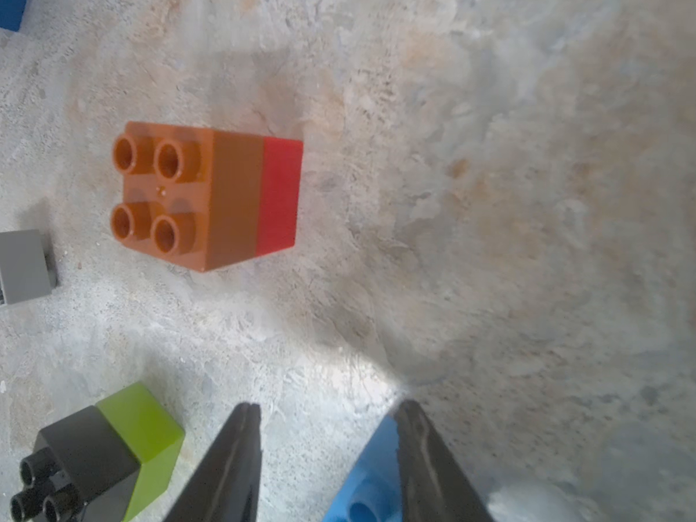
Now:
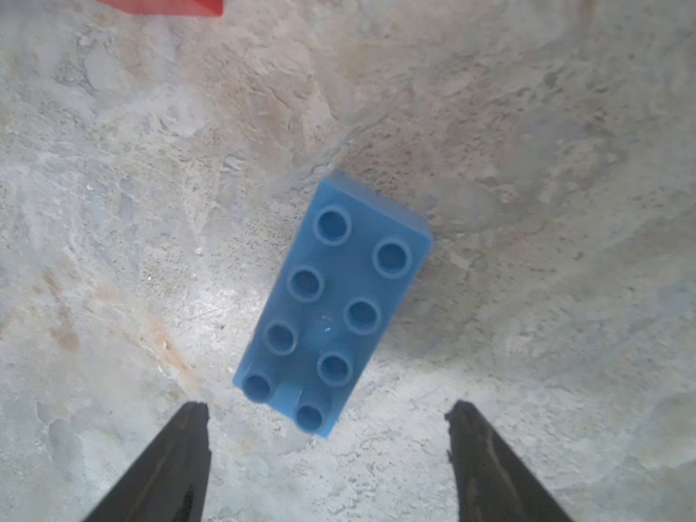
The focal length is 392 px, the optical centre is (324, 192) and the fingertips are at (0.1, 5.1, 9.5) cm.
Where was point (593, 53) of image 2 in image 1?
out of view
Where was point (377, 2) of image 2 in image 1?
[438, 264]
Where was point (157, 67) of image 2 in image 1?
[240, 276]
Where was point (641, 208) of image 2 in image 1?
out of view
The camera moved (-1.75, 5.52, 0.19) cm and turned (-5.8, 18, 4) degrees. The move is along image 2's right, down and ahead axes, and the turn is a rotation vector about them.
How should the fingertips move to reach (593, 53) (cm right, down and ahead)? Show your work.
Match in image 1: out of view, so can't triangulate
Depth ~ 10.1 cm
Right of the camera ~ 7.0 cm
Down from the camera ~ -3.4 cm
Offset = (right, down, depth) - fingertips = (7.0, -3.4, 10.1) - (0.1, 5.1, 9.5) = (6.9, -8.5, 0.6) cm
Is that point where the fingertips would close? no
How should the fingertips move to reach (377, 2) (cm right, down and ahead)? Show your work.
Match in image 1: (438, 264)
Lens distortion: small, but non-square pixels can throw off triangulation
Depth ~ 10.9 cm
Right of the camera ~ 1.5 cm
Down from the camera ~ -4.9 cm
Offset = (right, down, depth) - fingertips = (1.5, -4.9, 10.9) - (0.1, 5.1, 9.5) = (1.4, -10.0, 1.4) cm
Is that point where the fingertips would close? no
